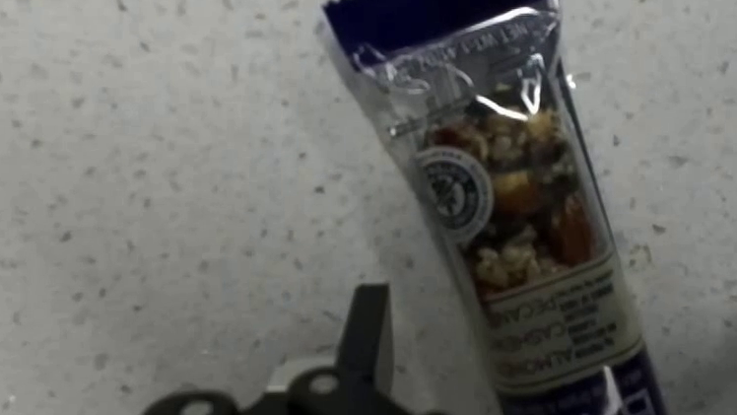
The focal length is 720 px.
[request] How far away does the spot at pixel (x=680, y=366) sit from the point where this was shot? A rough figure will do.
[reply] 165 millimetres
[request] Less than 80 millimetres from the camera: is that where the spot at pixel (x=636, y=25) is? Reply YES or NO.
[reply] NO
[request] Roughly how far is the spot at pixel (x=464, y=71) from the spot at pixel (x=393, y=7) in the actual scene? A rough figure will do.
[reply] 19 millimetres
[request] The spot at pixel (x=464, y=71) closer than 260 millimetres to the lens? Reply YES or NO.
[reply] YES
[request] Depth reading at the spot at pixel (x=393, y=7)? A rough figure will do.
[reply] 146 millimetres
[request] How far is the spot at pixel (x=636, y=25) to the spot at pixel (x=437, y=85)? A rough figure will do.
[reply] 47 millimetres
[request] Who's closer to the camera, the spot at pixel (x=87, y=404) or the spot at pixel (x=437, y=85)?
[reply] the spot at pixel (x=437, y=85)
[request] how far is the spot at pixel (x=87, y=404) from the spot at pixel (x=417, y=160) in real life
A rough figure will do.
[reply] 105 millimetres
